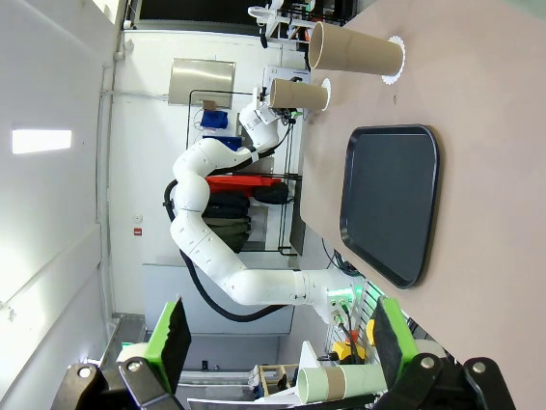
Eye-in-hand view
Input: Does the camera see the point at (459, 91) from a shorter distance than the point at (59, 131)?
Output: Yes
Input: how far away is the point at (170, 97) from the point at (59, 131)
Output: About 1.67 m
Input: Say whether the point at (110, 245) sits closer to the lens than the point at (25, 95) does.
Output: No
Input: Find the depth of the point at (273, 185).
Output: About 4.23 m
